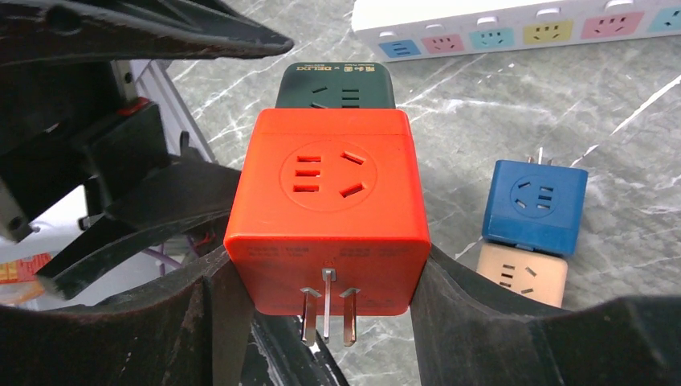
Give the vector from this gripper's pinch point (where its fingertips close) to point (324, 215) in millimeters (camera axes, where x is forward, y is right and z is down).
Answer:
(-49, -1, -12)

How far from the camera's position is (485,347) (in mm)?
60

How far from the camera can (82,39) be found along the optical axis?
0.375 ft

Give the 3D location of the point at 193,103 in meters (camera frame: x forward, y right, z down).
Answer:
(0.521, -0.230, -0.132)

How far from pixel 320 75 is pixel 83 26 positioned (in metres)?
0.091

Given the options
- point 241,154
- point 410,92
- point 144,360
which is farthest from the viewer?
point 241,154

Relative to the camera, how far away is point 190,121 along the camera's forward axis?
20.34 inches

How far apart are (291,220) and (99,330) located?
0.055 meters

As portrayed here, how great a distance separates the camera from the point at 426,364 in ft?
0.338

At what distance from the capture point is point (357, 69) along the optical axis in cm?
16.7

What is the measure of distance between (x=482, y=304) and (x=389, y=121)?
0.240ft

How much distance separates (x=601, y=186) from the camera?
0.905ft

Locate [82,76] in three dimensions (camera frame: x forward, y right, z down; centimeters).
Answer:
(16.1, -12.3, -5.3)

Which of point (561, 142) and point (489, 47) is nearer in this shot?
point (561, 142)

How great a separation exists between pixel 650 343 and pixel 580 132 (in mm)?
311

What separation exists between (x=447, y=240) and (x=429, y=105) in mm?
134

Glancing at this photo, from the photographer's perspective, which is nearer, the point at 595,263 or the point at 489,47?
the point at 595,263

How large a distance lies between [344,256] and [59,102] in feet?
0.461

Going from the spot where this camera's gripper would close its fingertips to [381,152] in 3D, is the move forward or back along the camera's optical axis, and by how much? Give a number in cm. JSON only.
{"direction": "back", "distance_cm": 3.4}

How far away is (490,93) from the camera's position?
12.76 inches

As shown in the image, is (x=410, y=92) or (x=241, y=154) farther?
(x=241, y=154)

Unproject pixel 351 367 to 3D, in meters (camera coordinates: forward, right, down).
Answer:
(0.356, 0.005, 0.181)

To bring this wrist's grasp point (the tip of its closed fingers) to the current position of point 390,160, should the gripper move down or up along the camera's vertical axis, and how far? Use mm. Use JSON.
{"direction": "up", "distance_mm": 29}

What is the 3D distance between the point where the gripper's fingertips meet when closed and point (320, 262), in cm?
4.5

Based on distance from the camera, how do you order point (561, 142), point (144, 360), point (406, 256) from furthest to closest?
point (561, 142) → point (406, 256) → point (144, 360)

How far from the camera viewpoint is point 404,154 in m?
0.115

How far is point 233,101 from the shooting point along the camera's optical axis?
48.3cm
